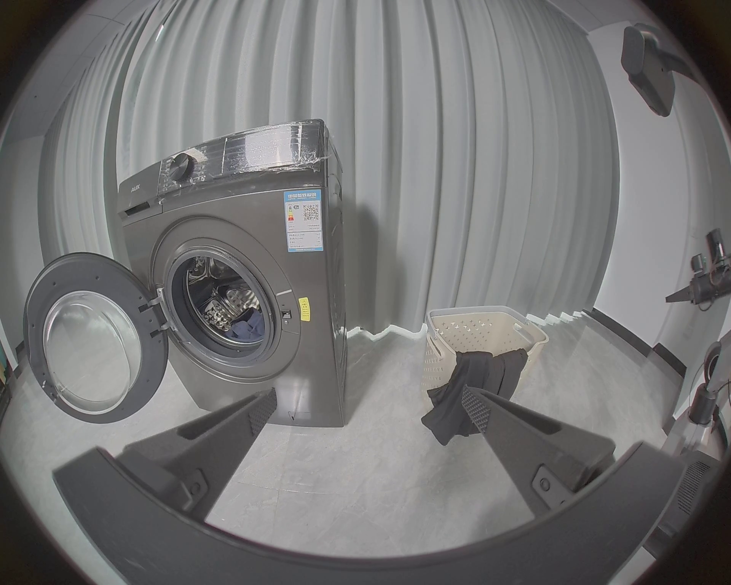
Which is at less depth: the washing machine at (250, 228) or the drum at (220, 303)? Reply in plain English.
Weighing the washing machine at (250, 228) against the drum at (220, 303) for camera distance, the nearer is the washing machine.
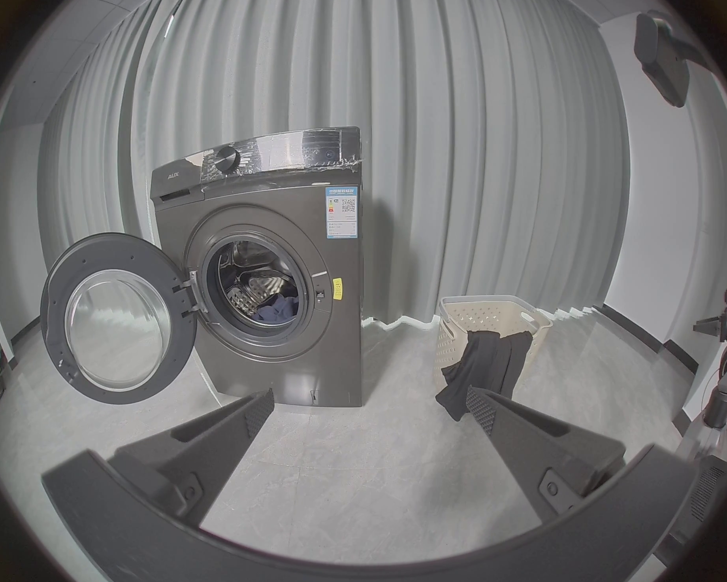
Which is at less depth: the garment at (485, 364) or the spot at pixel (469, 204)? Reply in plain English.
Weighing the garment at (485, 364) against the spot at pixel (469, 204) for camera distance, the nearer is the garment at (485, 364).
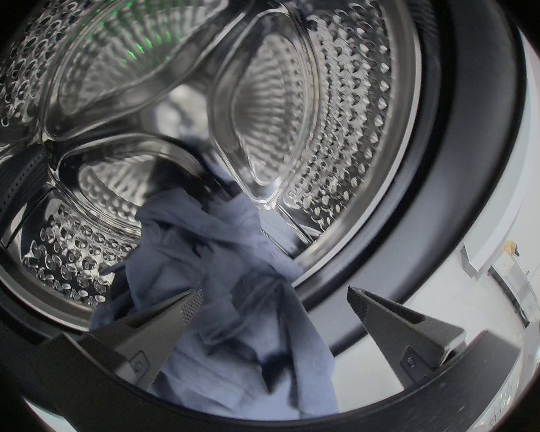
Which is at less depth: the drum at (343, 104) or the spot at pixel (322, 172)? Reply in plain English.
Weighing the drum at (343, 104) against the spot at pixel (322, 172) for camera distance, the nearer is the drum at (343, 104).
